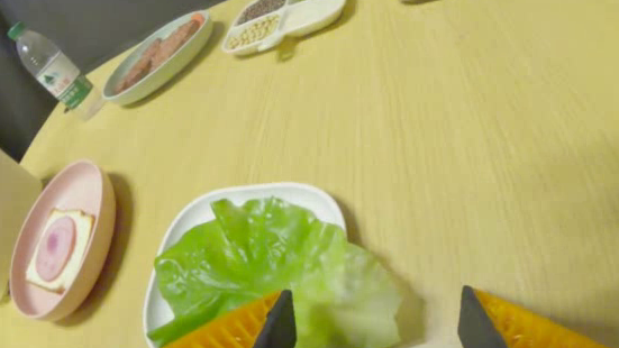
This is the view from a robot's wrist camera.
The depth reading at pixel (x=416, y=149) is 21.6 cm.
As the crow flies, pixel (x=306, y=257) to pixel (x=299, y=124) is 14.2 cm.
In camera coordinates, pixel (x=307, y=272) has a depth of 16.8 cm.
